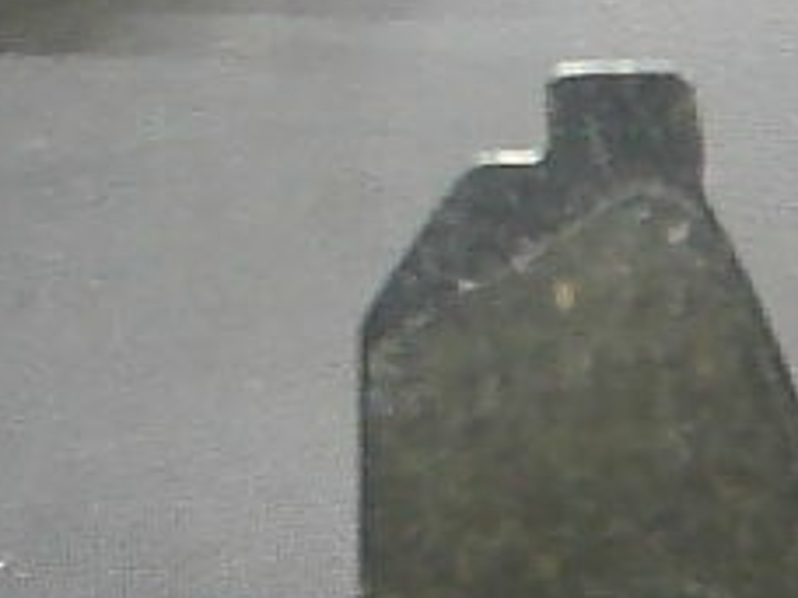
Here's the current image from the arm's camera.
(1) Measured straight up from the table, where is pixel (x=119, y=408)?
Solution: Its height is 0.0 centimeters.
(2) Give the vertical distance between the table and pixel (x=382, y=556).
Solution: Its height is 26.3 centimeters.
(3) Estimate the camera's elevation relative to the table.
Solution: It's 33.6 centimeters up.
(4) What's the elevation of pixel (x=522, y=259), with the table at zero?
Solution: It's 27.8 centimeters up.
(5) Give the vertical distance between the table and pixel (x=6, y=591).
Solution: Its height is 0.0 centimeters.
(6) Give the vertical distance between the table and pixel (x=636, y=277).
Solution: Its height is 27.7 centimeters.
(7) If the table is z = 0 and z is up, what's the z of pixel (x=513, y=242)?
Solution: Its height is 27.9 centimeters.
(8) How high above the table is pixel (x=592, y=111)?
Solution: It's 28.6 centimeters up.
